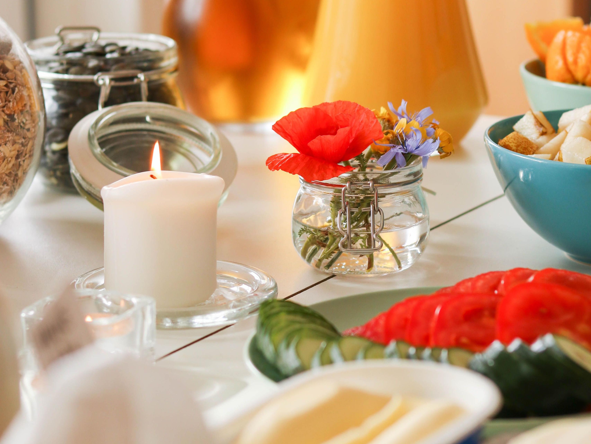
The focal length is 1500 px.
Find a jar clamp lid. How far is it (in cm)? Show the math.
Location: (135, 144)
Edges: (69, 148), (230, 142)
Apparent span = √((230 - 69)² + (148 - 142)²) = 161 px
True span ≈ 10.5 cm
Depth = focal length × true span / apparent span = 1500 × 10.5 / 161 = 97.8 cm
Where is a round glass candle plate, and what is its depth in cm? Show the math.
Location: (218, 305)
Edges: (76, 288), (276, 295)
Apparent span = √((276 - 76)² + (295 - 288)²) = 200 px
True span ≈ 11.3 cm
Depth = focal length × true span / apparent span = 1500 × 11.3 / 200 = 84.8 cm
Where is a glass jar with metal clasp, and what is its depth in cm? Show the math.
Location: (96, 82)
Edges: (47, 120), (163, 36)
Apparent span = √((163 - 47)² + (120 - 36)²) = 143 px
True span ≈ 9.9 cm
Depth = focal length × true span / apparent span = 1500 × 9.9 / 143 = 103.8 cm
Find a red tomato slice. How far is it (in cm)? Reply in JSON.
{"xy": [575, 326], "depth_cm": 71.9}
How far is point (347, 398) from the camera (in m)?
0.620
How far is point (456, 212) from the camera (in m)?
1.024
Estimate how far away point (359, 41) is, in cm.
110.9
